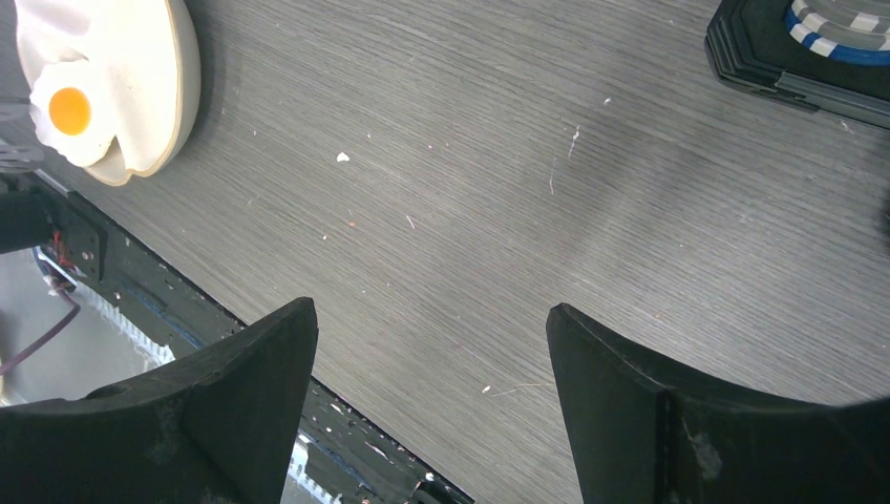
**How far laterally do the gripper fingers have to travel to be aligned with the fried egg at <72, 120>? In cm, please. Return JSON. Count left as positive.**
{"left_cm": 30.9}

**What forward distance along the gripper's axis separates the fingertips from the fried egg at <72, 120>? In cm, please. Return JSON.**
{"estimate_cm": 25.5}

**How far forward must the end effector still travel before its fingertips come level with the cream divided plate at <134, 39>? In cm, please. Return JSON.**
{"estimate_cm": 25.5}

